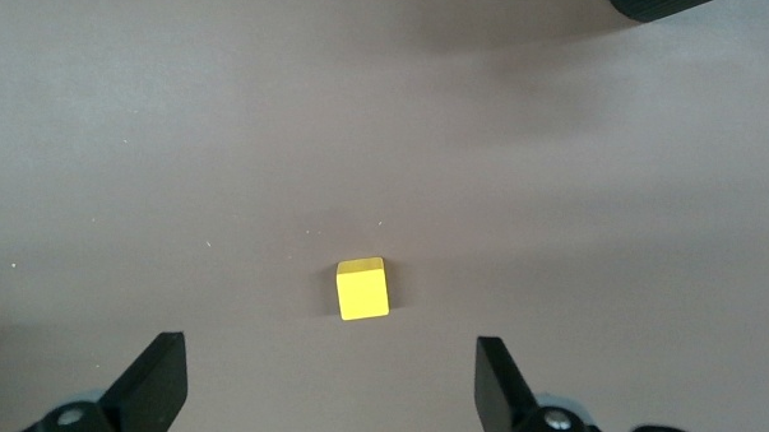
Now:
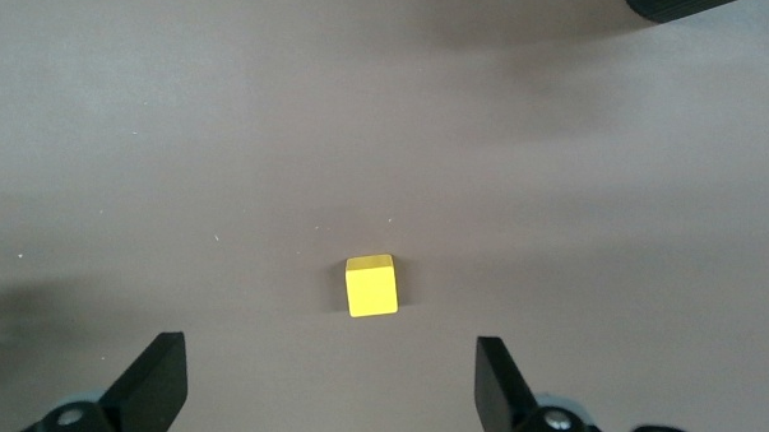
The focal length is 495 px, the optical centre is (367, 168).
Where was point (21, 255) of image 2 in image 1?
[13, 264]
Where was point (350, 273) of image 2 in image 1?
[340, 276]
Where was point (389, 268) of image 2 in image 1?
[380, 271]
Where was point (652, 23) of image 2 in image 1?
[636, 23]
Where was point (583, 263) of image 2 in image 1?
[574, 262]
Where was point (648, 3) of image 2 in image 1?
[631, 2]
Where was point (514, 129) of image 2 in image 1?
[502, 130]
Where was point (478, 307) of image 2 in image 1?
[471, 309]
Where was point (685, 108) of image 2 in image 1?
[672, 107]
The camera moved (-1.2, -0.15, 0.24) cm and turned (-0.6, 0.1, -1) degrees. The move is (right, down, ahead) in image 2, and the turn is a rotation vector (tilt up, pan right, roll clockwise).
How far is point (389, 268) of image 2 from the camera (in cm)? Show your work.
Same point in image 1: (380, 271)
Lens distortion: small
Without the rotation = (380, 271) rotated by (0.6, -0.1, 1) degrees = (377, 266)
Disparity in x = 377 - 389 = -12 px
Pixels from centre = 377 - 367 = 10 px
Depth = (focal length * move right - pixels from centre * move ahead) / disparity = (495 * (-1.2) - 10 * 0.24) / (-12) = (-594 - 2.4) / (-12) = -596.4 / (-12) = 49.7 cm
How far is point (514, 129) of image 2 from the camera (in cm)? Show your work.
Same point in image 1: (502, 130)
Lens distortion: small
Without the rotation = (502, 130) rotated by (0.6, -0.1, 1) degrees = (502, 127)
Disparity in x = 502 - 514 = -12 px
Pixels from centre = 502 - 367 = 135 px
Depth = (focal length * move right - pixels from centre * move ahead) / disparity = (495 * (-1.2) - 135 * 0.24) / (-12) = (-594 - 32.4) / (-12) = -626.4 / (-12) = 52.2 cm
